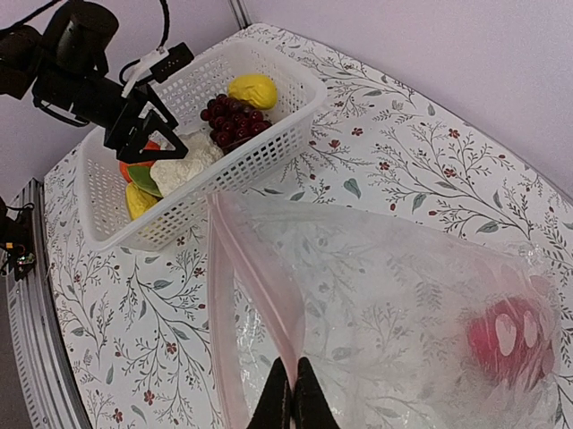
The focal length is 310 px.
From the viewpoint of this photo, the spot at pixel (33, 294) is 16.7 inches away.
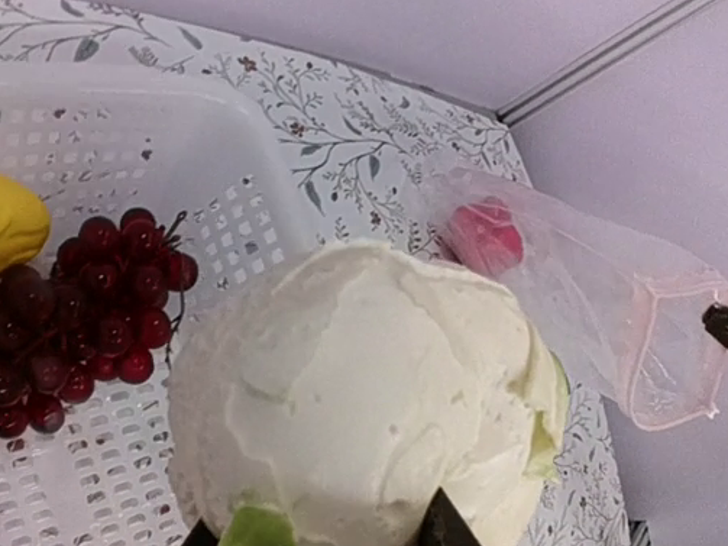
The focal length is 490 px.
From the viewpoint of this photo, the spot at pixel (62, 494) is 7.9 inches away.
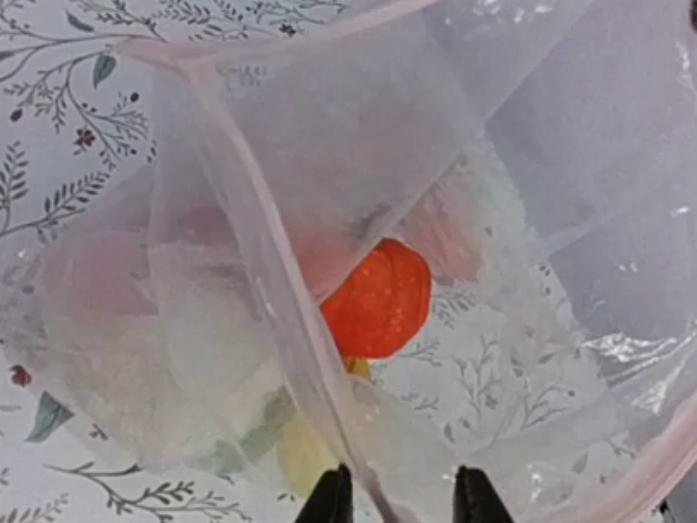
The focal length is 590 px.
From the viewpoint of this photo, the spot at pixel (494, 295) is 19.2 inches away.
